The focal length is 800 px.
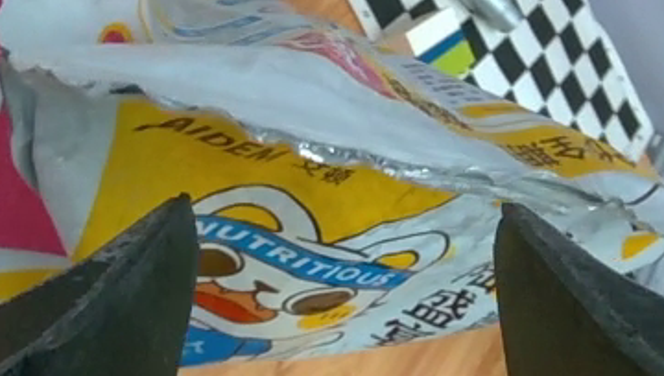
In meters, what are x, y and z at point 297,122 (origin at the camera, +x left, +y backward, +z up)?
(0.007, -0.167, 0.014)

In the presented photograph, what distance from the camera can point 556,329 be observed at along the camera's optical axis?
103 millimetres

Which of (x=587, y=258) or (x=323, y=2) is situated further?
(x=323, y=2)

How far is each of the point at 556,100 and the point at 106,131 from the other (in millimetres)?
632

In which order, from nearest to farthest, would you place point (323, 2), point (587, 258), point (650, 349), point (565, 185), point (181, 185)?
point (650, 349) → point (587, 258) → point (181, 185) → point (565, 185) → point (323, 2)

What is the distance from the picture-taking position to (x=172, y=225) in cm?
12.8

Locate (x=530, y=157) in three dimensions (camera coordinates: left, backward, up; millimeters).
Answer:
(-61, -243, 10)

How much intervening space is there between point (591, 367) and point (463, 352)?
53.3 cm

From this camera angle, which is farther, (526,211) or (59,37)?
(59,37)

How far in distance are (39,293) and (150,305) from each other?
0.061ft

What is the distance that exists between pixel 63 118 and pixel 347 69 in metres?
0.069

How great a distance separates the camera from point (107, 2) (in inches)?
7.01

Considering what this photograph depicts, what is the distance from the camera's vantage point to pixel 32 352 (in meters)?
0.080

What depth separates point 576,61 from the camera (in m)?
0.784

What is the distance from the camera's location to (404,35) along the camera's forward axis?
569mm

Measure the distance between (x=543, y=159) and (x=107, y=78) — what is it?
0.145 m

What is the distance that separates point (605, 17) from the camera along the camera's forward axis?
86.2 cm

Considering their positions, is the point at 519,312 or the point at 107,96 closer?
the point at 519,312

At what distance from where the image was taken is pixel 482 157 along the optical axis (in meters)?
0.199

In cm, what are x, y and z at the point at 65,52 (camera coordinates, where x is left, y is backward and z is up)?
(5.3, -15.7, 2.7)

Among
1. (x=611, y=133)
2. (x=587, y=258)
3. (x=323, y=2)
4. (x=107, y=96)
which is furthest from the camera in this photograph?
(x=611, y=133)

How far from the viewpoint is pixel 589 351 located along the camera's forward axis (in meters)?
0.091

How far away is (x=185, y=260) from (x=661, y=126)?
0.876m
